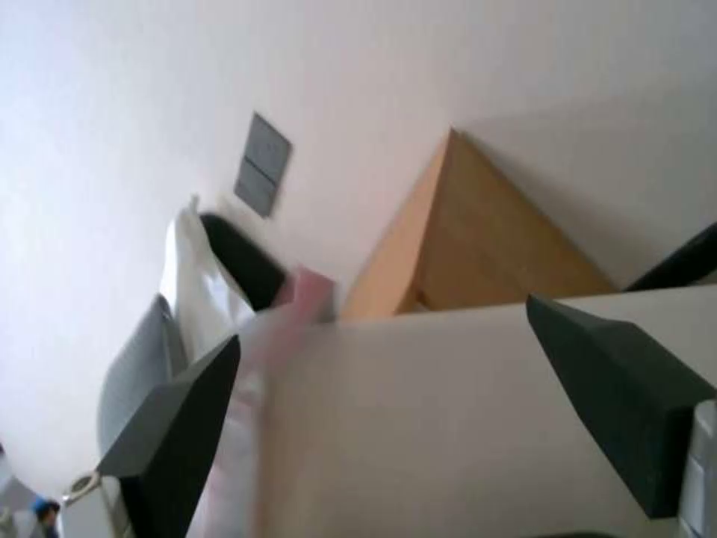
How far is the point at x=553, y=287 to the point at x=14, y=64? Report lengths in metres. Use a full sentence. Measured point to point, the point at x=553, y=287 and the point at x=14, y=64 are 1.262 meters apart.
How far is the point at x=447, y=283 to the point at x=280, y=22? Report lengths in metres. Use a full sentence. Measured point to point, the point at x=447, y=283 and the point at x=280, y=22 are 0.465 meters apart.
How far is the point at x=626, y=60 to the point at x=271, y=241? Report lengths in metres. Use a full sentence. Measured point to point, the point at x=626, y=60 and the point at x=271, y=241 are 0.713 meters apart.
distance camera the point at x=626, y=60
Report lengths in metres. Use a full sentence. The range from the camera to the point at x=626, y=60 is 0.483 meters.
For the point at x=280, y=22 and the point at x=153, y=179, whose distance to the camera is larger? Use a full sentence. From the camera's viewpoint, the farther of the point at x=280, y=22 and the point at x=153, y=179 is the point at x=153, y=179.
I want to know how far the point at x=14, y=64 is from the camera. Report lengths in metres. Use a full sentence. The camera sees the point at x=14, y=64 at a depth of 0.889 meters.
